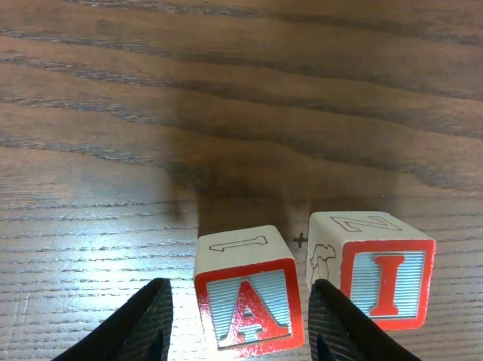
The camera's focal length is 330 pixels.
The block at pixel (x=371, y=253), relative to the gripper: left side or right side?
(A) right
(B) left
A

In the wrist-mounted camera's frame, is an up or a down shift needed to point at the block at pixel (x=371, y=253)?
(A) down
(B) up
B

